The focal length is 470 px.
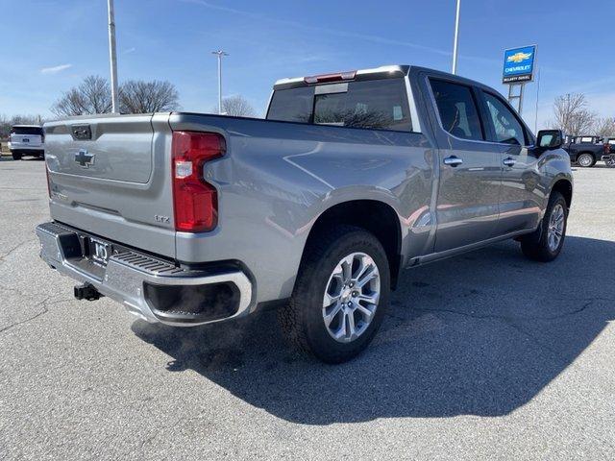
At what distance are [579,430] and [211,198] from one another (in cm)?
217

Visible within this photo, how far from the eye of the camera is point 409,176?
326 centimetres

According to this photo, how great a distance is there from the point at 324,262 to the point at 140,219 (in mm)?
1046

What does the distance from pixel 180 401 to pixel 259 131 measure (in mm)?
1532

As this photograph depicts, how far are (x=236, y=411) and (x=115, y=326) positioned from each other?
1.49 m

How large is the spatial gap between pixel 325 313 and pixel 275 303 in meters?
0.41

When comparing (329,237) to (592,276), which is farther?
(592,276)

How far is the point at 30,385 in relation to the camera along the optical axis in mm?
2688

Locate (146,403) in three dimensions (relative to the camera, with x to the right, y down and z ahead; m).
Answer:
(-0.88, 0.94, 2.54)

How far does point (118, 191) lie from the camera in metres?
2.56

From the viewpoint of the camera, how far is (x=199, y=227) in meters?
2.21

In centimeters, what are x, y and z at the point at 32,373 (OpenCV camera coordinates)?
(-167, 86, 282)

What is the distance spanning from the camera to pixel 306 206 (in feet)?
8.46

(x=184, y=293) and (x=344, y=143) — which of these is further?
(x=344, y=143)

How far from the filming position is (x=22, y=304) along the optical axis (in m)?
3.92

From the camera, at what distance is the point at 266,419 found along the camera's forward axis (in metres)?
2.43

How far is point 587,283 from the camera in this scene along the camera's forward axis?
4805 millimetres

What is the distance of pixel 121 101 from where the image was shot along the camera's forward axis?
148 feet

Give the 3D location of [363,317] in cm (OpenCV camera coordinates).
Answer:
(38, 59, 314)

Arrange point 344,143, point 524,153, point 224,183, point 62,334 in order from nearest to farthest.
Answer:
point 224,183 < point 344,143 < point 62,334 < point 524,153

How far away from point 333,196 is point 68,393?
187cm

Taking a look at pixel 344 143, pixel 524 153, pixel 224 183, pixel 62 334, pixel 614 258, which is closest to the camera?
pixel 224 183

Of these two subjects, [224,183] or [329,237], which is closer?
[224,183]
